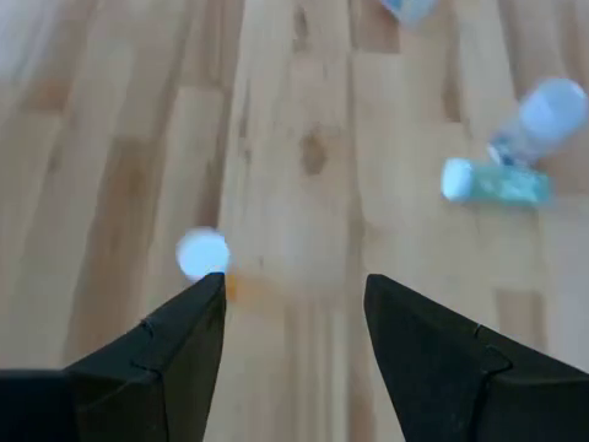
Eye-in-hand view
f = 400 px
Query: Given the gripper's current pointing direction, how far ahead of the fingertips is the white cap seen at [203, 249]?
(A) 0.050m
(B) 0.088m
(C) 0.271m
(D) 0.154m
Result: (B)
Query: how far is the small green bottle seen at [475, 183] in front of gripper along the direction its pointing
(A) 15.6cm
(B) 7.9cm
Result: (A)
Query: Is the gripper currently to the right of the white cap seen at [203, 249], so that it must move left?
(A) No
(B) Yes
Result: (B)
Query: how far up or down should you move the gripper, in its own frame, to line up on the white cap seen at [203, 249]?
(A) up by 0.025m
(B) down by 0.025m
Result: (B)
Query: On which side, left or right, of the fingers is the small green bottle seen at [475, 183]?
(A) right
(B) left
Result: (A)
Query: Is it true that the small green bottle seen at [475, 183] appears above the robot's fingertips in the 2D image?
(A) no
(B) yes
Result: (B)
